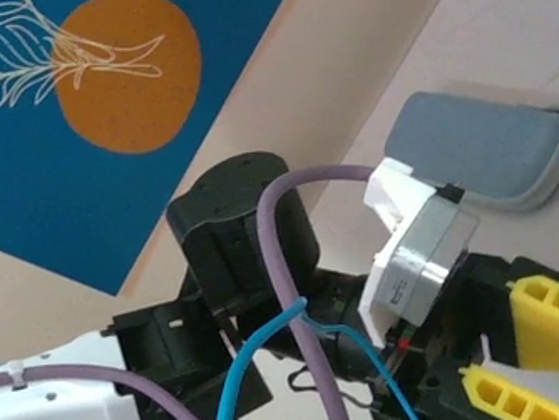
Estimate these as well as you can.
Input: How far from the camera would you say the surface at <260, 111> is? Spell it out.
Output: Seven hundred fifty millimetres.
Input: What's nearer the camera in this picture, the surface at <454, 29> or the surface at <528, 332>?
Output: The surface at <528, 332>.
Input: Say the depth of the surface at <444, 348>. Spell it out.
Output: Three hundred twenty-one millimetres.
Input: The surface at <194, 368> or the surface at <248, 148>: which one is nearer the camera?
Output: The surface at <194, 368>.
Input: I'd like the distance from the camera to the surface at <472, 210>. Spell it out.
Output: Five hundred eighty-two millimetres.
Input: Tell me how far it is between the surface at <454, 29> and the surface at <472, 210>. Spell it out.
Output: Two hundred sixteen millimetres.
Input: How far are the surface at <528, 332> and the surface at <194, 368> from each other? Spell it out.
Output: One hundred sixty-eight millimetres.
